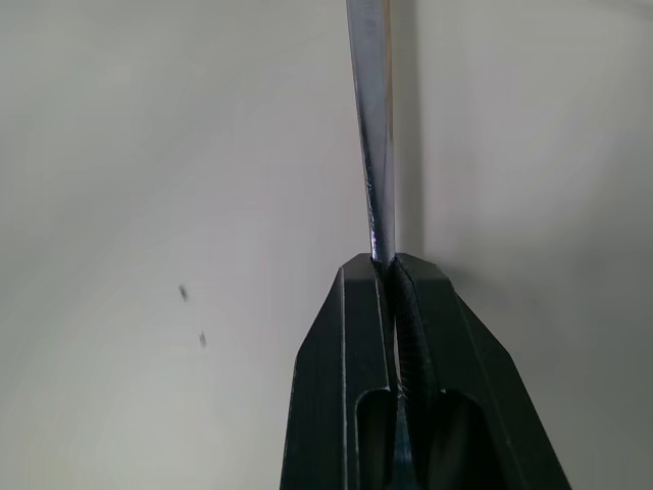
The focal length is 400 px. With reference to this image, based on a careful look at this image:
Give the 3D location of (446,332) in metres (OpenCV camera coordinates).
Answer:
(0.021, 0.014, 0.066)

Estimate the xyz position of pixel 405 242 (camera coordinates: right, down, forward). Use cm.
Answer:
(2.2, -0.1, 10.4)

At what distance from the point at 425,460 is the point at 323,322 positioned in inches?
1.12

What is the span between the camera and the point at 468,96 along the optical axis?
112 millimetres

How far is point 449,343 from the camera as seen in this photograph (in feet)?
0.211

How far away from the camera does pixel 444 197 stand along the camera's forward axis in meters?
0.107

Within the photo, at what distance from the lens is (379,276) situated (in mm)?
80

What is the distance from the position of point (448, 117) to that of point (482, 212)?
28mm

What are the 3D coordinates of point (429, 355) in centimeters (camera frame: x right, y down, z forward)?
(1.7, 1.8, 6.3)

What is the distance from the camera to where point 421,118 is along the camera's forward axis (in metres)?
0.109

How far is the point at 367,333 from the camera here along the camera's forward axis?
67 mm

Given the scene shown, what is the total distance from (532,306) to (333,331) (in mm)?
58

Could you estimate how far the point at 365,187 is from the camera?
105mm

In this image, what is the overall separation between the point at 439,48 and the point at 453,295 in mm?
78

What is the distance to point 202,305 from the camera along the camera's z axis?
11.9 centimetres

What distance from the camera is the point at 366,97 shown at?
0.106 m

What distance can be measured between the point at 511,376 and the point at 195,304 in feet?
0.291
